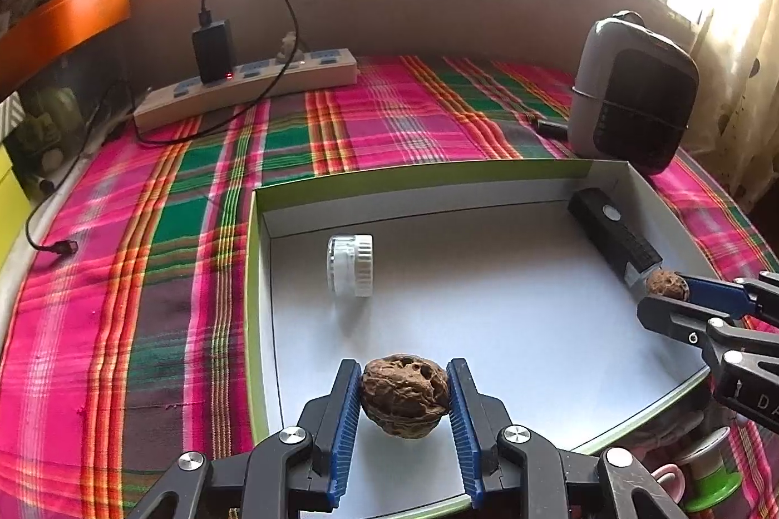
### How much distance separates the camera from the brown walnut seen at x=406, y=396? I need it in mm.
Estimated at 98 millimeters.

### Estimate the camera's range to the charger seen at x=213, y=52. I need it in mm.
254 millimeters.

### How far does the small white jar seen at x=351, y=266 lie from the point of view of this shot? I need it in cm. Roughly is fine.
I'd say 14 centimeters.

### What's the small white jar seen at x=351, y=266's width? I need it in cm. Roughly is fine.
2 centimeters wide.

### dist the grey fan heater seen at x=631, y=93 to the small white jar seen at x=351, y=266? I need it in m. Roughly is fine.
Straight line: 0.25 meters.

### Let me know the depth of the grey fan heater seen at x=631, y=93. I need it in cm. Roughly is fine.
I'd say 19 centimeters.

